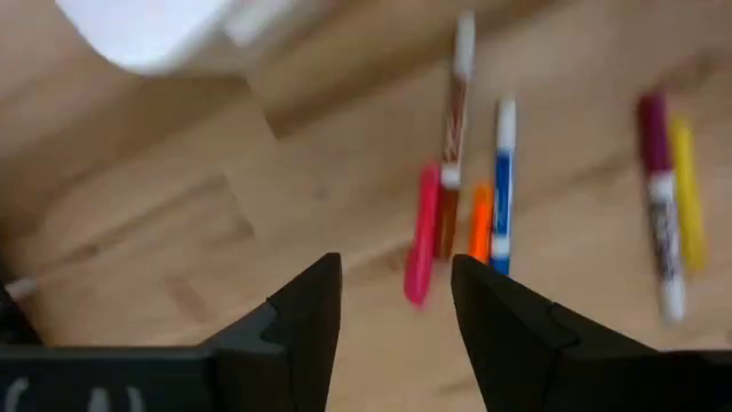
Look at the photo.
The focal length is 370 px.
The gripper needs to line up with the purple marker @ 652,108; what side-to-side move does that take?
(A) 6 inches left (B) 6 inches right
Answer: B
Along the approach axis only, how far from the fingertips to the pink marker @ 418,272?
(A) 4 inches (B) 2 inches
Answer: A
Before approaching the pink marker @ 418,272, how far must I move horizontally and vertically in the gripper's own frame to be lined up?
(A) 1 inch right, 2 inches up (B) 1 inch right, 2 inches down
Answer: B
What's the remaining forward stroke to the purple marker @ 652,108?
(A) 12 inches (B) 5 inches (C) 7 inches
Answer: B
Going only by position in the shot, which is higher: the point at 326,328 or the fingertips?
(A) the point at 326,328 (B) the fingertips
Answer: B
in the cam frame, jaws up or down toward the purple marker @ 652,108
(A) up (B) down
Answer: A
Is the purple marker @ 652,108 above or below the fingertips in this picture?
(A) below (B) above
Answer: B
